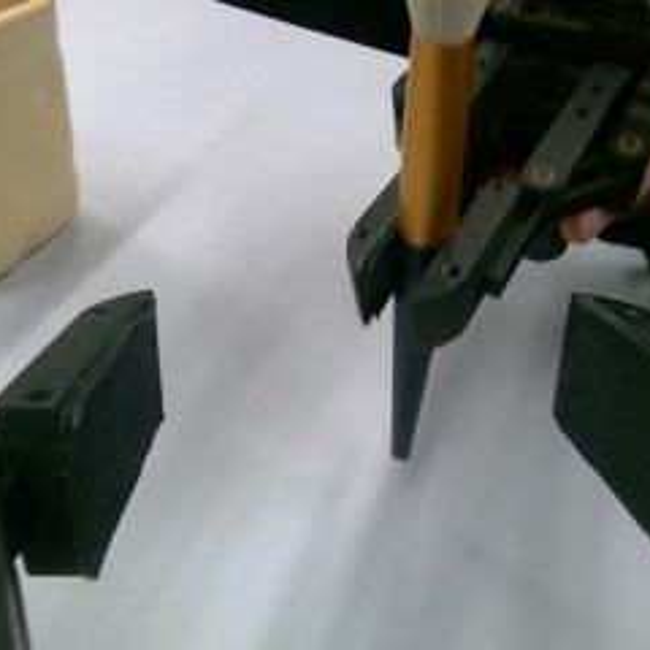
> If I add a logo on one half, which half makes it overlap the gold ferrule, left or right?
Options: left | right
right
> Pushed sideways the long way to the frame's border, which border does the gold ferrule hit, right or left?
Options: right | left
left
